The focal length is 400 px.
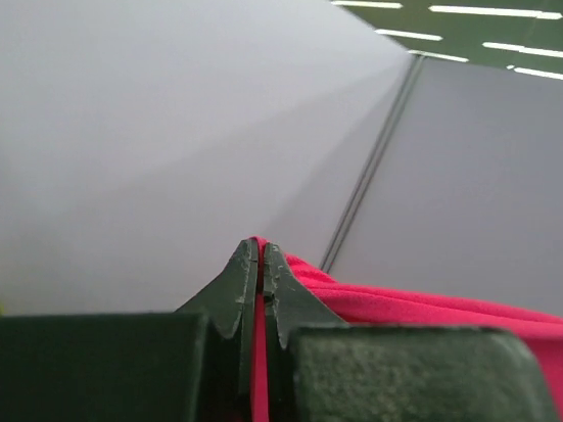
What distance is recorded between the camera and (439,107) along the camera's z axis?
3.509 feet

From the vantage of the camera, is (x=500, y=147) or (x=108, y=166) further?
(x=500, y=147)

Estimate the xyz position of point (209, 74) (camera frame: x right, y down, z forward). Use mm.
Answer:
(-147, -281, 804)

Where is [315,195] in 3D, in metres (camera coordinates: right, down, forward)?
(0.093, -0.043, 1.122)

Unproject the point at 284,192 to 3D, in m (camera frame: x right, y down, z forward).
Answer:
(0.007, -0.049, 1.054)

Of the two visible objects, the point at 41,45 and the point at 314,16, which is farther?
the point at 314,16

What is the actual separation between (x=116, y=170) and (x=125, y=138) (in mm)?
66

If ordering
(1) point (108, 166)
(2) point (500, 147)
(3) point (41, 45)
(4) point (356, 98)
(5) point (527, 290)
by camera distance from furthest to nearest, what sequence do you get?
(4) point (356, 98), (2) point (500, 147), (5) point (527, 290), (1) point (108, 166), (3) point (41, 45)

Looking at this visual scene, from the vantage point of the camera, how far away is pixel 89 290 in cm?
85.6

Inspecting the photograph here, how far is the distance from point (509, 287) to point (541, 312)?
74 mm

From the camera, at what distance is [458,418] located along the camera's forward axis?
0.100ft

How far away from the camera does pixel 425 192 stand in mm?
1067

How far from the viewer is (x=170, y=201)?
876 mm

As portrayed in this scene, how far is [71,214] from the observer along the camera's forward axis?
2.501 ft

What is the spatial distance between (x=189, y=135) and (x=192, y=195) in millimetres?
142

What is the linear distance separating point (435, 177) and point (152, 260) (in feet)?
2.443

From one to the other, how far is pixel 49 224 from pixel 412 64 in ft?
3.263

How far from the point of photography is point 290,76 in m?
0.914

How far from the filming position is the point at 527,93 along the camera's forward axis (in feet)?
3.051

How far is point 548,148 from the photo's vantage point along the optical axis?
888mm

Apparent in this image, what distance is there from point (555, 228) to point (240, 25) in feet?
2.571

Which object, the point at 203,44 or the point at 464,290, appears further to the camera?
the point at 464,290

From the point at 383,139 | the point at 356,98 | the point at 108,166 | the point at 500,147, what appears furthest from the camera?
the point at 383,139
